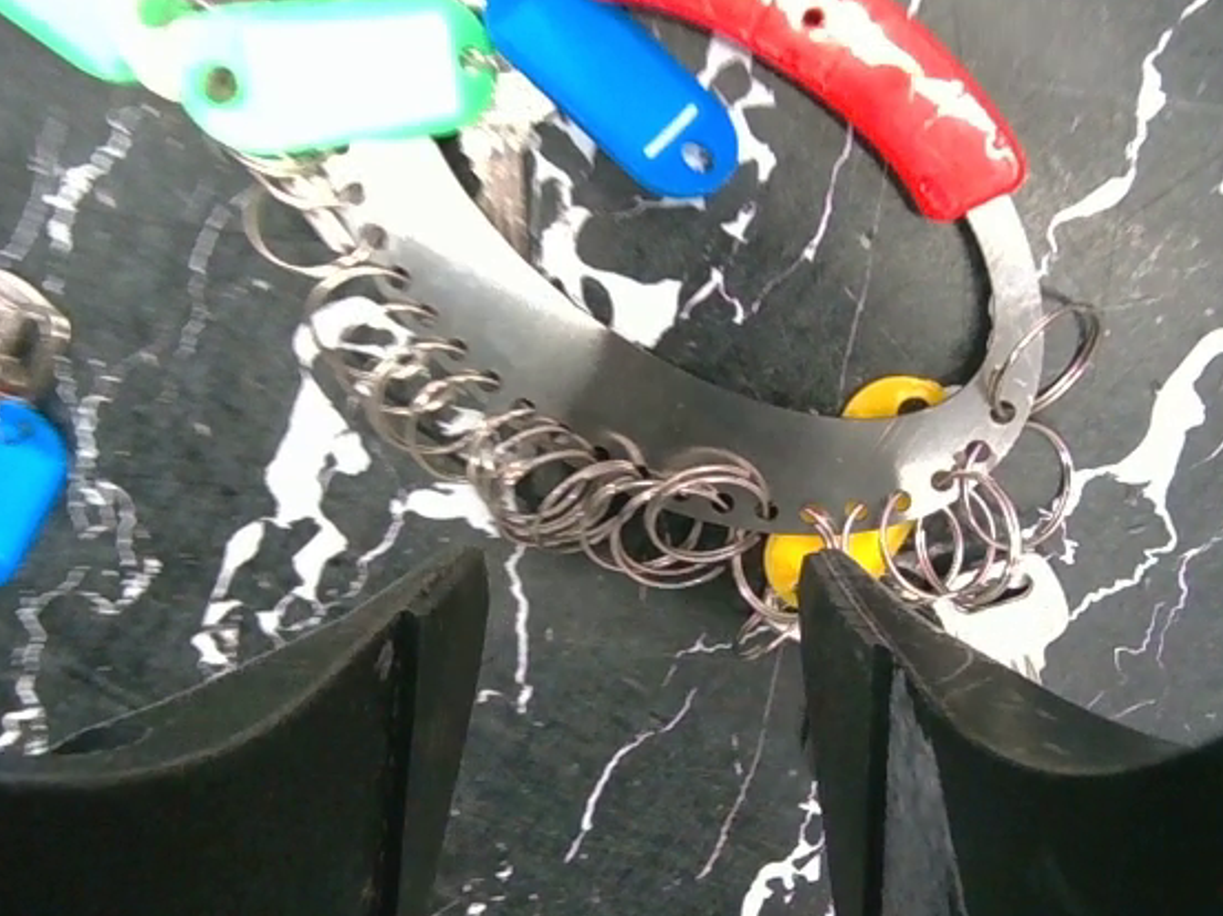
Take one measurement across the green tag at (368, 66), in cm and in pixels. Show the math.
Physical size ≈ 4.8 cm
Edge pixels: (184, 87), (489, 53)
Apparent size = √((489 − 184)² + (87 − 53)²) = 307 px
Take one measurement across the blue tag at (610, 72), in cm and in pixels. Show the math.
Physical size ≈ 1.9 cm
Edge pixels: (569, 116), (649, 33)
Apparent size = √((649 − 569)² + (116 − 33)²) = 115 px
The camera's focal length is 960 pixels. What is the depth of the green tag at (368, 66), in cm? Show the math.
Distance from the camera = focal length × physical size / apparent size = 960 × 4.8 / 307 = 15.0 cm
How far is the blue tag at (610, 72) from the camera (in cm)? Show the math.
Distance from the camera = focal length × physical size / apparent size = 960 × 1.9 / 115 = 15.9 cm
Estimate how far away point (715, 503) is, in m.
0.182
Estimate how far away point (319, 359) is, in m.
0.184
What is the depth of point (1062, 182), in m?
0.160
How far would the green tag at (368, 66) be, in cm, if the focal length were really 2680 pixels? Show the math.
Distance from the camera = focal length × physical size / apparent size = 2680 × 4.8 / 307 = 41.9 cm
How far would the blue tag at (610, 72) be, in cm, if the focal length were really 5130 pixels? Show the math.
Distance from the camera = focal length × physical size / apparent size = 5130 × 1.9 / 115 = 84.8 cm
